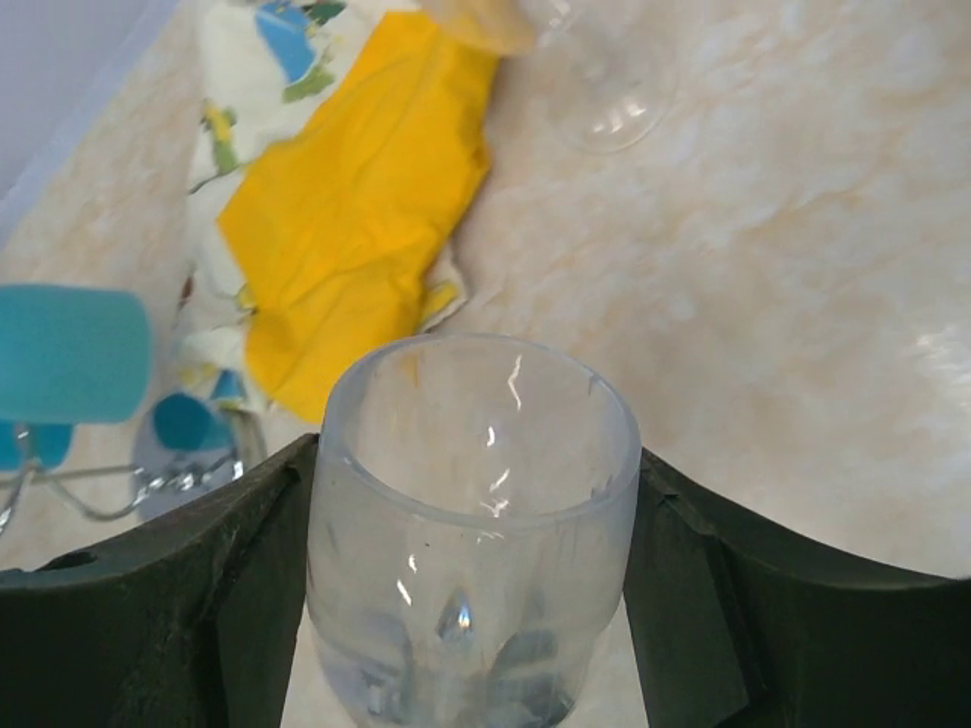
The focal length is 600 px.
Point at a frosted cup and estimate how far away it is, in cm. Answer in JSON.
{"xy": [480, 455], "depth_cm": 16.0}
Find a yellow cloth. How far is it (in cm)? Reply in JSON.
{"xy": [336, 223], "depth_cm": 36.6}
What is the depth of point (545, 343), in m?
0.33
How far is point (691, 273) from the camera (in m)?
0.29
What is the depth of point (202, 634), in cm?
8.0
